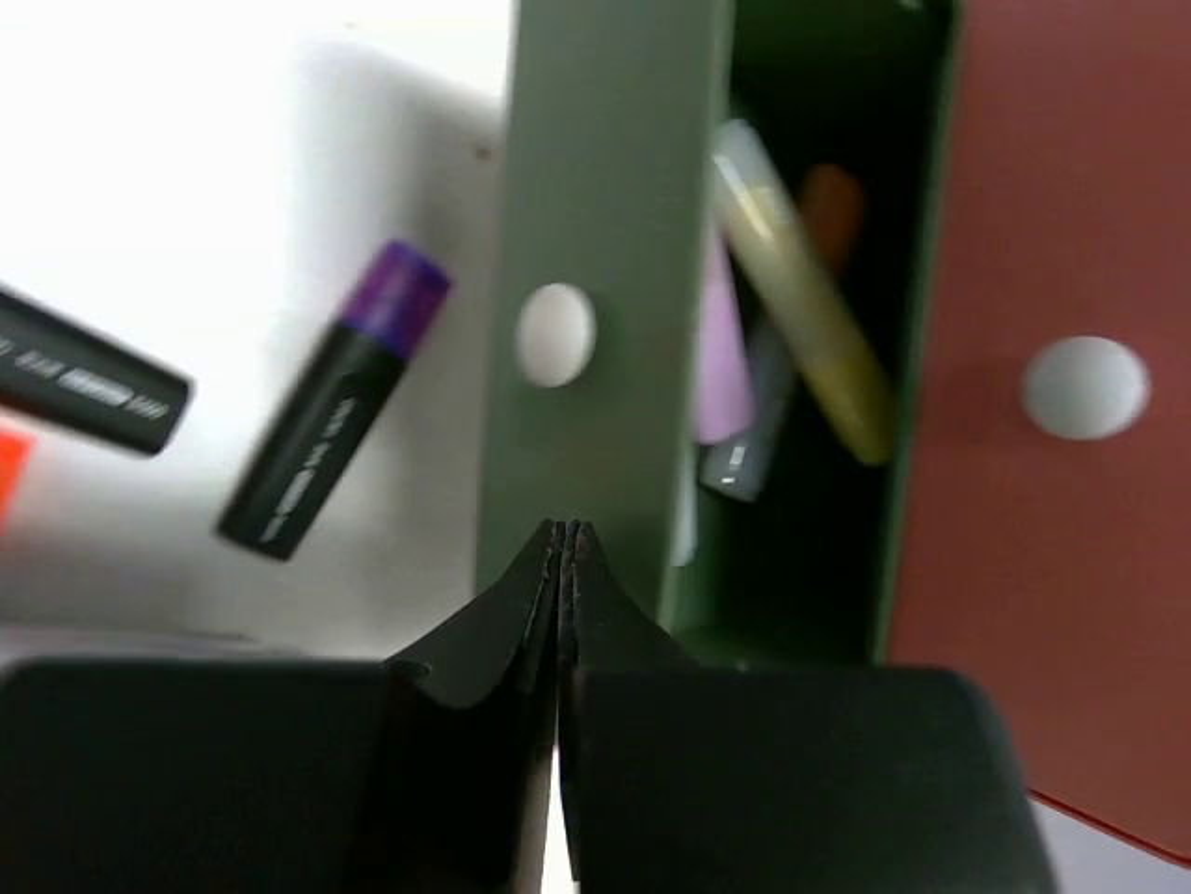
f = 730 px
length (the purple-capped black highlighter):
4.1 inches
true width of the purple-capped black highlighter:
0.9 inches
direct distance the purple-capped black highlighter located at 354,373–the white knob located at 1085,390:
7.5 inches
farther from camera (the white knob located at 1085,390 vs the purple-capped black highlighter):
the purple-capped black highlighter
